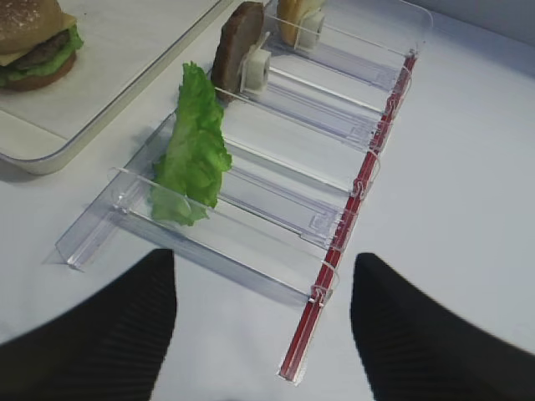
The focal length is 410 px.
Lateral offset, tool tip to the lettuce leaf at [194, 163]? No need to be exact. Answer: left: 5 centimetres
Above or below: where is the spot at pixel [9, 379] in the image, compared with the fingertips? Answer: below
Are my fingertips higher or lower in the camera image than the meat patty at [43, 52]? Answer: lower
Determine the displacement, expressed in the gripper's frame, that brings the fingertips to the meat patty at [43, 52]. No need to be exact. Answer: left: 20 centimetres, then up: 5 centimetres, then forward: 28 centimetres
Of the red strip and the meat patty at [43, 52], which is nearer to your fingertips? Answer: the red strip
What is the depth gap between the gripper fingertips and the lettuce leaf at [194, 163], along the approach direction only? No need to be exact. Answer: 16 centimetres
